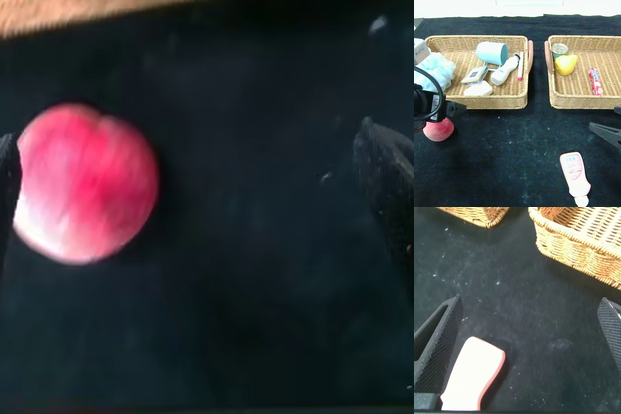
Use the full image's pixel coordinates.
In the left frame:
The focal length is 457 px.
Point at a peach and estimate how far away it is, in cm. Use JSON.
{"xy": [85, 182], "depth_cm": 17.7}
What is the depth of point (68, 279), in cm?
25.1
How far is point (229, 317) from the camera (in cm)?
25.0
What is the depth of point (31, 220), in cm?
18.2
